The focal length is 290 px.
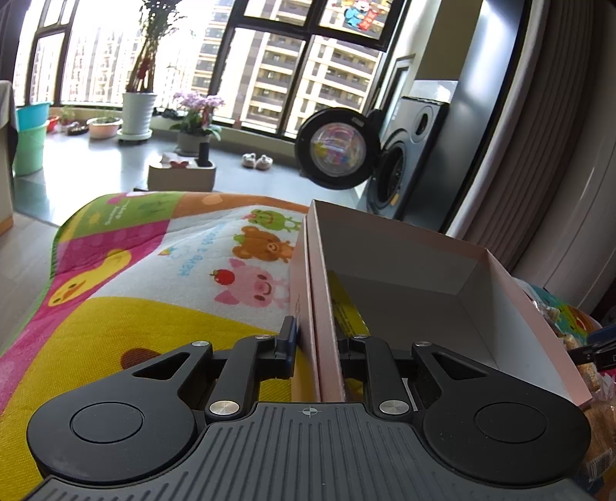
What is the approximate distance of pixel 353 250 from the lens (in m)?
0.245

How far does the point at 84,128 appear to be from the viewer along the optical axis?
1.855 metres

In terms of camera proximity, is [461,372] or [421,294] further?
[421,294]

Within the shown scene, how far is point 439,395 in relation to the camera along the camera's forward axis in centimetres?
6.4

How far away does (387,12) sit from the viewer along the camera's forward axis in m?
1.678

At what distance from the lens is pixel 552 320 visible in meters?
0.288

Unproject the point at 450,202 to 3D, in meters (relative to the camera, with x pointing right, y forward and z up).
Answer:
(0.461, 0.861, 0.173)

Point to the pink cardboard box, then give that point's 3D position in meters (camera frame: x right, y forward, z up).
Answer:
(323, 301), at (0.006, 0.122, -0.020)

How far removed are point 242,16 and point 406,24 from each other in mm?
1331

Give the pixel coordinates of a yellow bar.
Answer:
(347, 313)

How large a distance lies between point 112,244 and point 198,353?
33.8 centimetres

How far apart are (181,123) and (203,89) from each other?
19.45 inches

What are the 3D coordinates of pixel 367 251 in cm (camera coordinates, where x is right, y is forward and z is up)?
(4.9, 24.7, 0.3)

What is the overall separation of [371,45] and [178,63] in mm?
1603

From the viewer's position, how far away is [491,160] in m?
0.658

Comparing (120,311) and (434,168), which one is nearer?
(120,311)

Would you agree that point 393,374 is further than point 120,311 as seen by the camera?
No

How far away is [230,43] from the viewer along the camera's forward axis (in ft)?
6.149

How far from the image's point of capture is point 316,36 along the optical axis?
6.042 feet
